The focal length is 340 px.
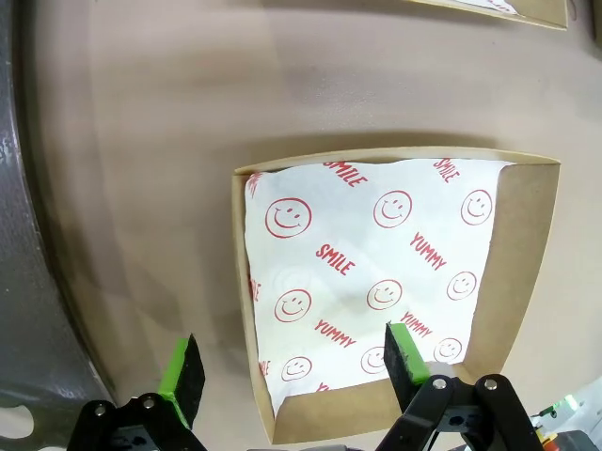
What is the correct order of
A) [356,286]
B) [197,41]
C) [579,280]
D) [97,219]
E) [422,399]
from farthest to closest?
[579,280]
[356,286]
[97,219]
[197,41]
[422,399]

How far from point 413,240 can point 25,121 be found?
0.181 m

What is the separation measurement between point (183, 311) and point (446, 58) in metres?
0.161

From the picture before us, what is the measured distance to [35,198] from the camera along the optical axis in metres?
0.119

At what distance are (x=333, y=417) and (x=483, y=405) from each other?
106 millimetres

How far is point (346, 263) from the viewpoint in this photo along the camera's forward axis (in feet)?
0.492

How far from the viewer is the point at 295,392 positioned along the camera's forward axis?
0.584ft

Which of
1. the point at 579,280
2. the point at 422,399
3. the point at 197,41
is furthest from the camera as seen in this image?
the point at 579,280

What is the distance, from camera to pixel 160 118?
0.382 ft

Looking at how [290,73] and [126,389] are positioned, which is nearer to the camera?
[290,73]

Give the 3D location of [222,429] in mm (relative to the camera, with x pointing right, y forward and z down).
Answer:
(-49, 187, 127)

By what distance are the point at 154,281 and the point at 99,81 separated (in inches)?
3.50

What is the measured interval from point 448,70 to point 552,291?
0.163 metres

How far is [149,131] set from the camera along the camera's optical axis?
0.386 feet

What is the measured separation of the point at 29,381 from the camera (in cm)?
15.3

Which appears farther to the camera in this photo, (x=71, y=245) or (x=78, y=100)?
(x=71, y=245)

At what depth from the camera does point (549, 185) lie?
11.8cm

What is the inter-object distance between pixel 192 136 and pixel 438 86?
0.331 feet

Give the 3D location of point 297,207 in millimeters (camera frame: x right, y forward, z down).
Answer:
(-1, 136, -9)

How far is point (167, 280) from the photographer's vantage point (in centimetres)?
14.3

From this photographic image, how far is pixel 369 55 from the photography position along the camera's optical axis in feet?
0.384

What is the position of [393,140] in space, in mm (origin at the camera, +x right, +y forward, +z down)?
(38, 131, -36)

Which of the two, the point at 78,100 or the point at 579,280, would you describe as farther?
the point at 579,280
